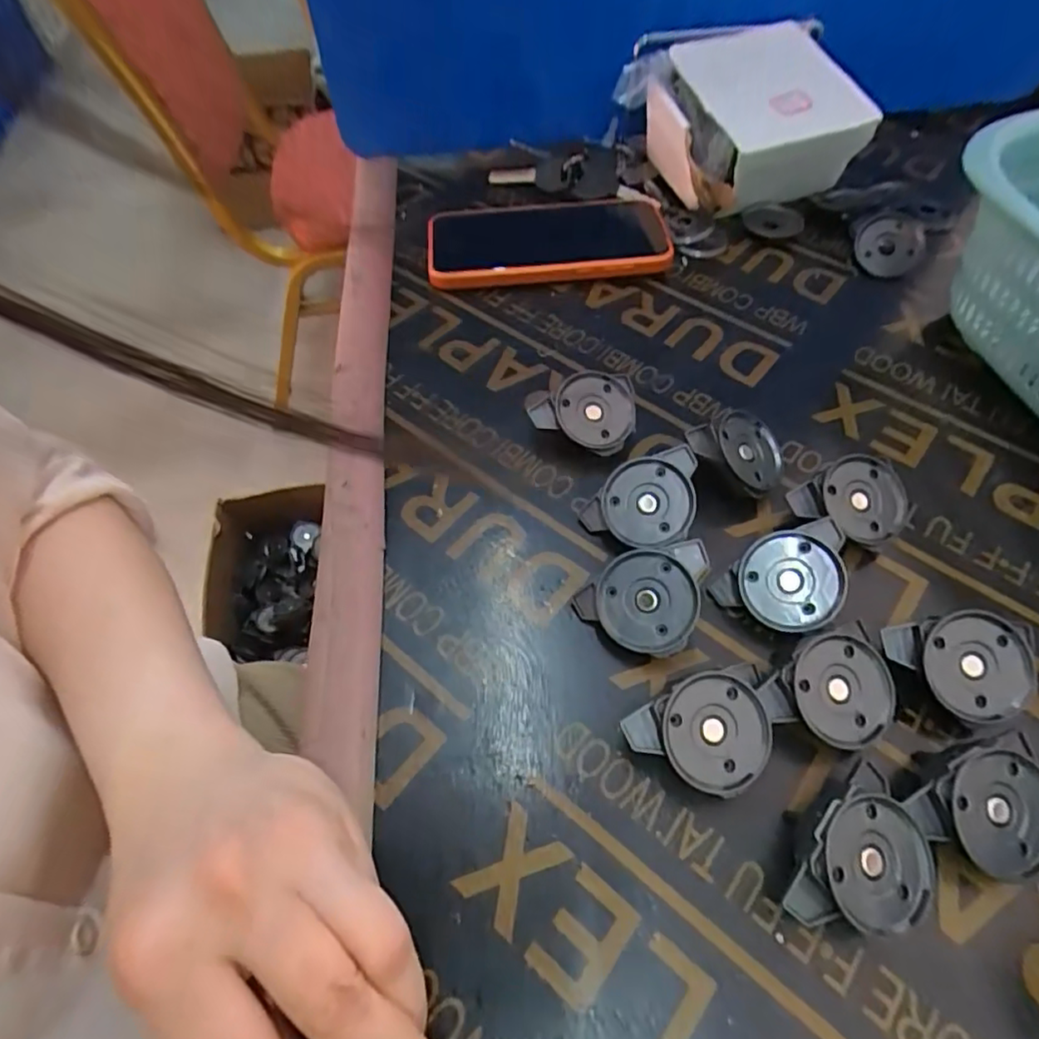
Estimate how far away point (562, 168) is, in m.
0.461
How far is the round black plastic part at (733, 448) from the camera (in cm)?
30.5
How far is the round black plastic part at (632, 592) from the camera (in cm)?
26.3
